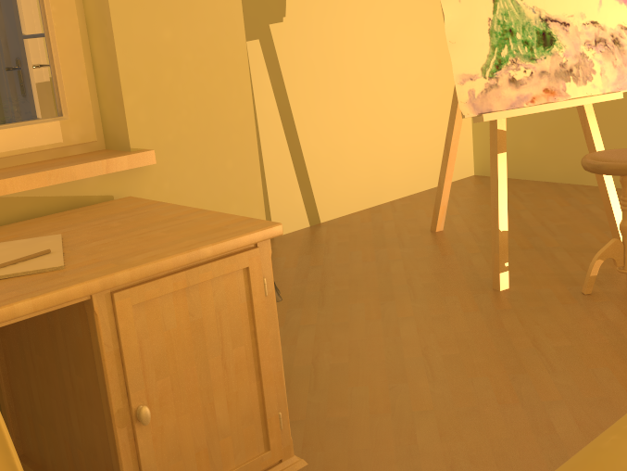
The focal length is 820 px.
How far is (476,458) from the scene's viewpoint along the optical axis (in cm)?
218

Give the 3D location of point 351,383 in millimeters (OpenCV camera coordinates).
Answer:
(126, 486, 2706)

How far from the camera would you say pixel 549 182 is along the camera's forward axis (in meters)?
5.37

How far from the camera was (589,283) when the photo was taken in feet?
10.7

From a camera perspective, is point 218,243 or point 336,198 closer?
point 218,243

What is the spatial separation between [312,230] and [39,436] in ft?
9.11

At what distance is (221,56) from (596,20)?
190 cm

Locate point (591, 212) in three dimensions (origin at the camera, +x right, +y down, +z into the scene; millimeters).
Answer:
(1551, -127, 4512)

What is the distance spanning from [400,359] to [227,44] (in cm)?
121

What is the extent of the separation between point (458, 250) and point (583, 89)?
3.25 feet

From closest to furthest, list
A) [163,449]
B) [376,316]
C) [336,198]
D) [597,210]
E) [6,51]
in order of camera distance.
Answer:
[163,449] < [6,51] < [376,316] < [597,210] < [336,198]

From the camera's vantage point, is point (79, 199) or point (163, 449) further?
point (79, 199)

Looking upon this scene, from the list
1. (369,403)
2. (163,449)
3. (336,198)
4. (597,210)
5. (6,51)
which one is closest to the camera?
(163,449)

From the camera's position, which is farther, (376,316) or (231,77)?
(376,316)

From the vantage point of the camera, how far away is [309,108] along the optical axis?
4.70m

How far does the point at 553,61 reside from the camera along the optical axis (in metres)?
3.48

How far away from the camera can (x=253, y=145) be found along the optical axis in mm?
2698

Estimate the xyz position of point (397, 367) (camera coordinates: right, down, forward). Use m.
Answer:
(0.29, 0.45, 2.79)

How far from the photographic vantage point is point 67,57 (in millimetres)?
2369

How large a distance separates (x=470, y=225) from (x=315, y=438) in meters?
2.37

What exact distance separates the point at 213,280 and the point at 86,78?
3.06 ft

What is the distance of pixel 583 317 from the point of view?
305cm

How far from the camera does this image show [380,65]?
16.6 ft
